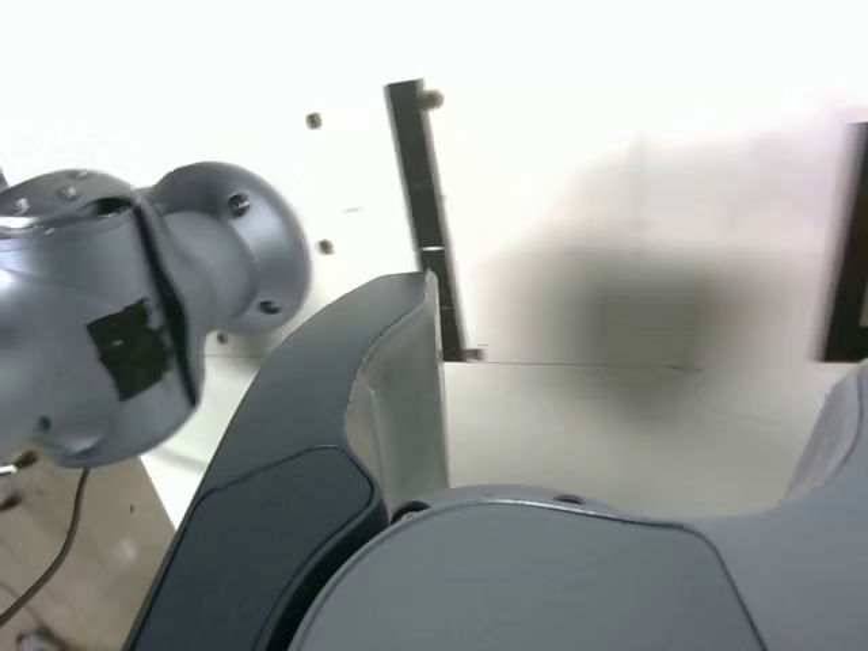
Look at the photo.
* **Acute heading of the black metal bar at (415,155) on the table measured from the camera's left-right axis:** 80°
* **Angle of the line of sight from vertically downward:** 32°
